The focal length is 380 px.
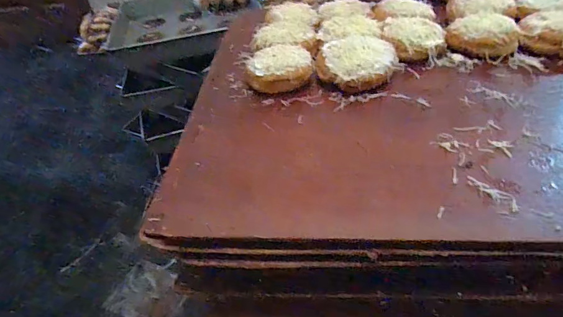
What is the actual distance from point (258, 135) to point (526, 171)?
0.267 meters

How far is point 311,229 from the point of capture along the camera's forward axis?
34.7 cm

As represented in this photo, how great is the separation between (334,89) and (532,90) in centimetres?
23.8

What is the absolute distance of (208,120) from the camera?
43.8 centimetres

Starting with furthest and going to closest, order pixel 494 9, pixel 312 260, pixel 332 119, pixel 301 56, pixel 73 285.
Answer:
pixel 73 285, pixel 494 9, pixel 301 56, pixel 332 119, pixel 312 260

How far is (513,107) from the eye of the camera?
17.17 inches

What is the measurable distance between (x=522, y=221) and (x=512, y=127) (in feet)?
0.449

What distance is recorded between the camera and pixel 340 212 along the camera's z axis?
357 millimetres

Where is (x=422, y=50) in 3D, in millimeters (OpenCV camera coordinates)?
(192, -148, 515)

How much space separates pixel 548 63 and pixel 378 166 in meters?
0.321

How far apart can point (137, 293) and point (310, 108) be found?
2.246ft

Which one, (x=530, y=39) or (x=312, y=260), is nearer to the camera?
(x=312, y=260)

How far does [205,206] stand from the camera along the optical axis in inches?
13.70

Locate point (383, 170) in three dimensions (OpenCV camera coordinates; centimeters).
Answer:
(10.2, 1.2, 38.0)

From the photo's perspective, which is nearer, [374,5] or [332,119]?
[332,119]

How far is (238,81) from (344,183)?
23.1 centimetres

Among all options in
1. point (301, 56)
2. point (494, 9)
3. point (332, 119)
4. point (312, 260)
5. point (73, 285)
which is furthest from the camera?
point (73, 285)

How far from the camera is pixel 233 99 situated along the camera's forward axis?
0.488 m

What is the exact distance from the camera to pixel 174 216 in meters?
0.339

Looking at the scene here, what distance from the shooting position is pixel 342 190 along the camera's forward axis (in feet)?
1.228

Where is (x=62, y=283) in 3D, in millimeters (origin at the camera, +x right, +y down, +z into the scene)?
(-516, 293, 891)

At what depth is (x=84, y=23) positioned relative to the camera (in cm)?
186.8
